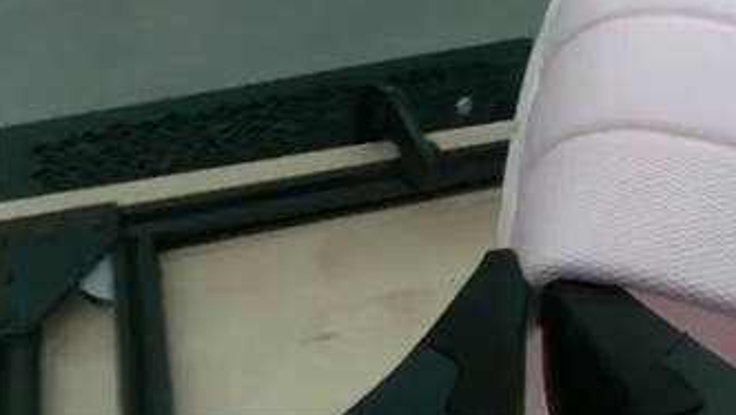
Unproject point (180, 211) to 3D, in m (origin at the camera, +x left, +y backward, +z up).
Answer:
(0.093, -0.381, -0.001)

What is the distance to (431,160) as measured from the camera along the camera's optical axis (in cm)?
39.5

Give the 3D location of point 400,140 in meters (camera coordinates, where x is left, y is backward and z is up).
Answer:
(-0.019, -0.403, 0.038)

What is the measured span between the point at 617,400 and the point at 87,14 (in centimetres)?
177.2

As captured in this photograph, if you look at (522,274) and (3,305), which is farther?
(3,305)

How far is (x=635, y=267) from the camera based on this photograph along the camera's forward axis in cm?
8.9

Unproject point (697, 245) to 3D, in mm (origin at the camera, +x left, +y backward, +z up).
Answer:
(-43, -90, -5)

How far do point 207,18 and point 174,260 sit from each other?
1.380 metres

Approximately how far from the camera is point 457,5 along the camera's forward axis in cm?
171.1

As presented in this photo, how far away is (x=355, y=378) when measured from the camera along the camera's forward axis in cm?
35.6

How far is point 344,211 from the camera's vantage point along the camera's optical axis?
40.4cm

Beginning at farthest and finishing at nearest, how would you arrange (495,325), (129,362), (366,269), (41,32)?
1. (41,32)
2. (366,269)
3. (129,362)
4. (495,325)

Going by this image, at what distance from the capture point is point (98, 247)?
14.21 inches

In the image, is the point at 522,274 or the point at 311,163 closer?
the point at 522,274

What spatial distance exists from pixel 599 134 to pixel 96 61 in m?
1.633

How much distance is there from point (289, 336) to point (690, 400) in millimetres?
317

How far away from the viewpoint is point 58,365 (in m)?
0.356

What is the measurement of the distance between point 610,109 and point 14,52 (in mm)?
1710

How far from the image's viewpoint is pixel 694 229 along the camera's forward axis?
0.298 ft

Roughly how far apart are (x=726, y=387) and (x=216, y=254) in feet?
1.126

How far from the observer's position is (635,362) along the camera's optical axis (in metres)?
0.067

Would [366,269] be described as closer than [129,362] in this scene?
No

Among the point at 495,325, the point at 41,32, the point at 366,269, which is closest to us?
the point at 495,325
